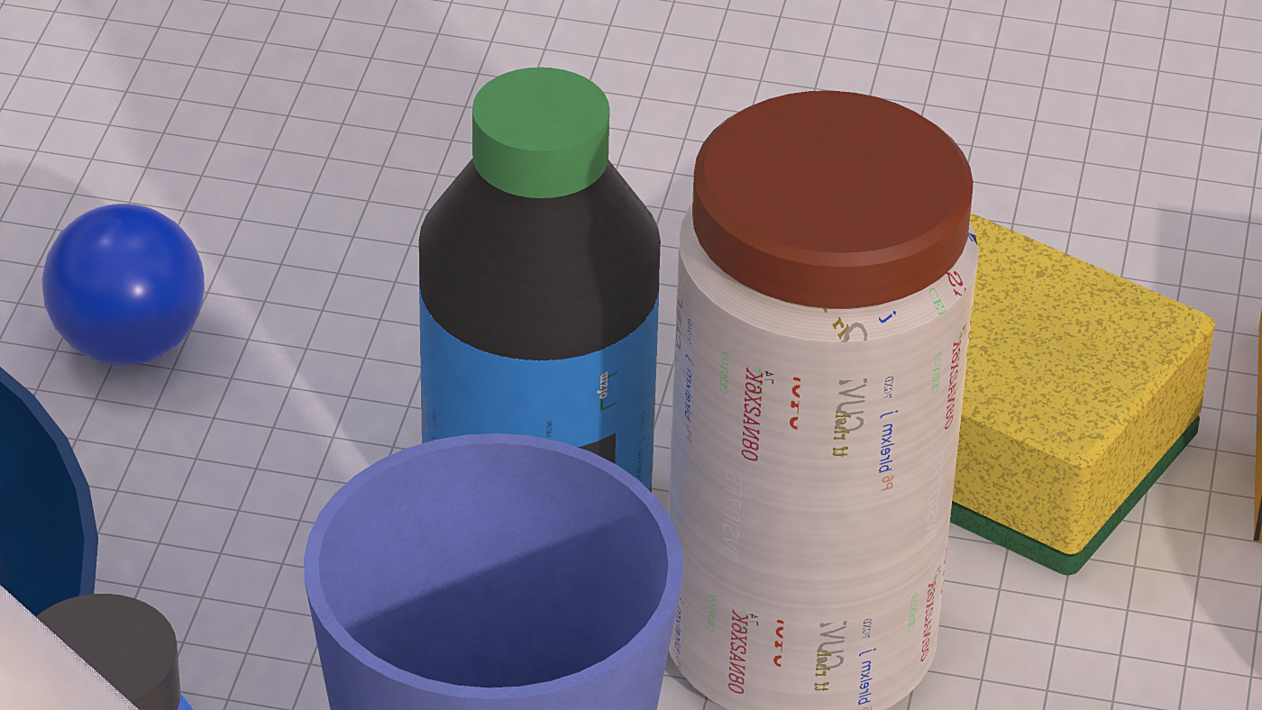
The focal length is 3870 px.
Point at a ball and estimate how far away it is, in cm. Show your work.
Pixel: (123, 284)
Opposite edges: (82, 354), (163, 214)
Span in the image = √((163 − 82)² + (354 − 214)²) = 162 px
Physical span ≈ 3.9 cm
Distance from the camera = focal length × physical span / span in the image = 3870 × 3.9 / 162 = 93.2 cm
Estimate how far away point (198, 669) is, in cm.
88.4
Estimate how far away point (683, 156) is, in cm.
103.0
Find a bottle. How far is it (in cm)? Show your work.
Pixel: (541, 280)
Opposite edges: (420, 273), (659, 282)
Span in the image = √((659 − 420)² + (282 − 273)²) = 239 px
Physical span ≈ 5.3 cm
Distance from the camera = focal length × physical span / span in the image = 3870 × 5.3 / 239 = 85.8 cm
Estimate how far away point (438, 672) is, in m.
0.82
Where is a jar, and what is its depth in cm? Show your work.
Pixel: (818, 400)
Opposite edges: (672, 395), (961, 407)
Span in the image = √((961 − 672)² + (407 − 395)²) = 289 px
Physical span ≈ 6.2 cm
Distance from the camera = focal length × physical span / span in the image = 3870 × 6.2 / 289 = 83.0 cm
